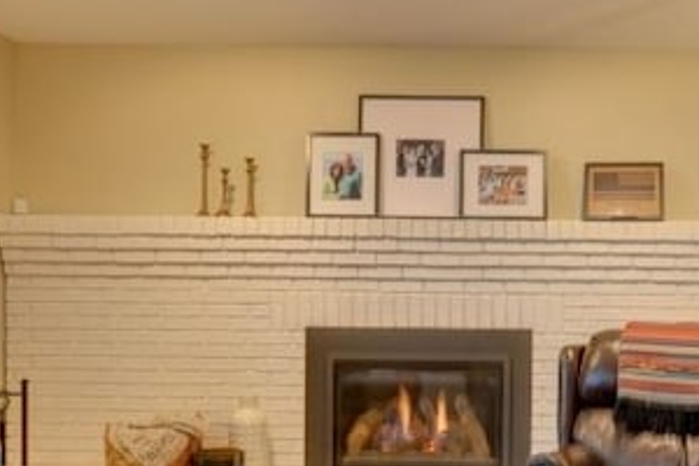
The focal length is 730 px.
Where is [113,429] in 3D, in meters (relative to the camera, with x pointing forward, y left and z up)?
(3.23, 0.98, -0.85)

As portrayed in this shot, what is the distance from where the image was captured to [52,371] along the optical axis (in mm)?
3568

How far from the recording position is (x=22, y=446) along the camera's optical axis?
3.22m

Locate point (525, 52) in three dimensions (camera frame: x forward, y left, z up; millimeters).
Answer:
(3418, -829, 832)

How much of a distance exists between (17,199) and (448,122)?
2.05 metres

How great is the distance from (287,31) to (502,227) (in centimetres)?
127

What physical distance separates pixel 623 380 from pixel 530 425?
908 millimetres

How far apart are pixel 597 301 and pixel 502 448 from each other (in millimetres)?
817

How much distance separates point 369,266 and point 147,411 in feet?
4.02

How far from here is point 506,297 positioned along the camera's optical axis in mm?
3313

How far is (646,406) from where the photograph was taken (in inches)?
93.8

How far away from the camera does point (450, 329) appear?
132 inches

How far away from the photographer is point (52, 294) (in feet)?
11.7

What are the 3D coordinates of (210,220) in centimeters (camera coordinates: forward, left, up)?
(345, 60, 5)

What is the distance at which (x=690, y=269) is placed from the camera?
3167 millimetres

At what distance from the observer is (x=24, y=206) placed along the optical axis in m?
3.71

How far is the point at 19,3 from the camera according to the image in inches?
127

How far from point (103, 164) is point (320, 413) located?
1557 millimetres
